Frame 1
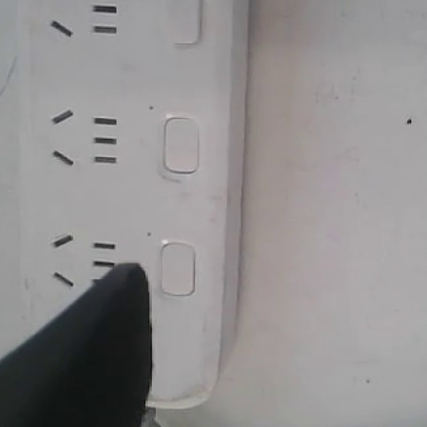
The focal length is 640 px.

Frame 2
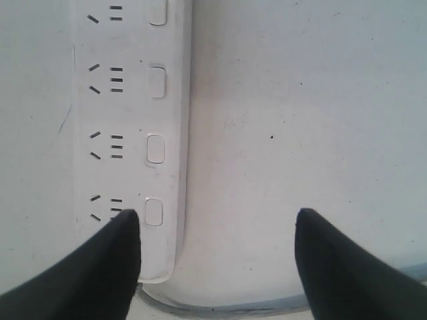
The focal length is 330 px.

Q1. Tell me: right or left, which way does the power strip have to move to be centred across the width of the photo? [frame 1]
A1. right

